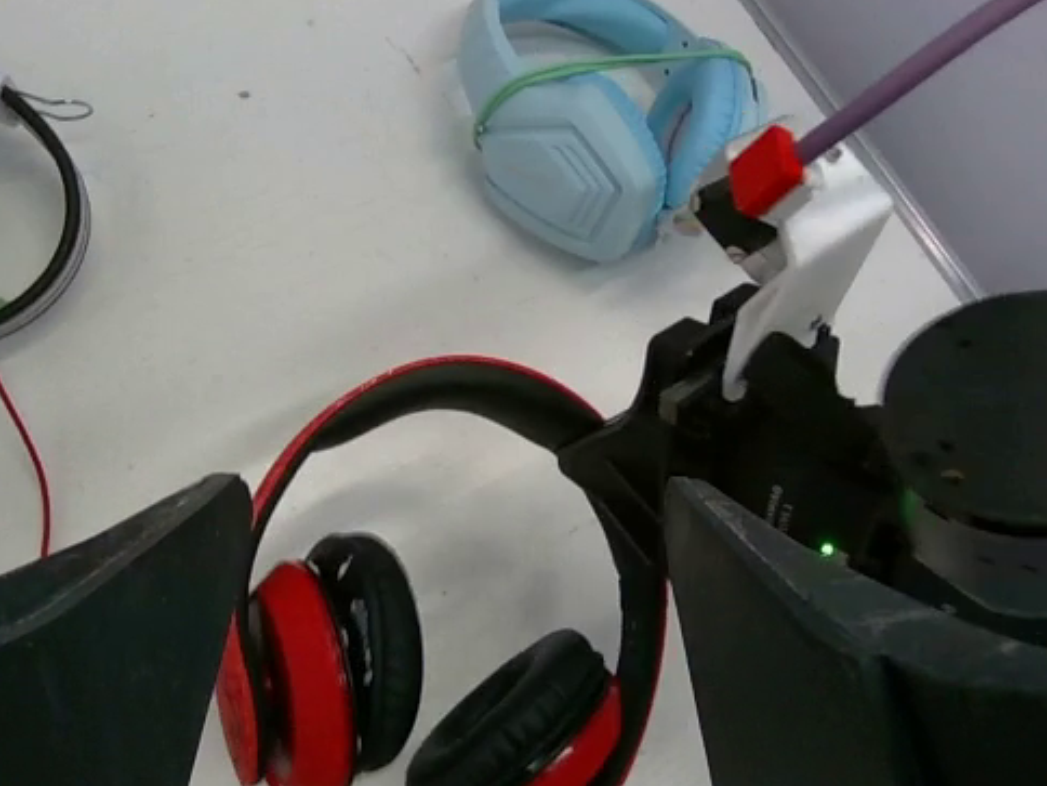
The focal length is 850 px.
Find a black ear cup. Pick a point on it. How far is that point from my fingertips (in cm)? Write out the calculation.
Where the fingertips would meet: pixel (452, 496), depth: about 14.9 cm
Black ear cup: pixel (366, 587), depth: about 29.8 cm
Ahead = object depth - fingertip depth = 29.8 - 14.9 = 14.9 cm
Right of the fingertips: about -3.6 cm
Down from the fingertips: about 4.9 cm
Total distance = sqrt(ahead^2 + right^2 + down^2) = sqrt(14.9^2 + (-3.6)^2 + 4.9^2) = 16.1 cm
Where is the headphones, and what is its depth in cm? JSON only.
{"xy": [589, 169], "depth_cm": 46.2}
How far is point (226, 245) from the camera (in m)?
0.477
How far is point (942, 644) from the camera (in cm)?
7.4
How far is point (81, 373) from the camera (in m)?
0.433
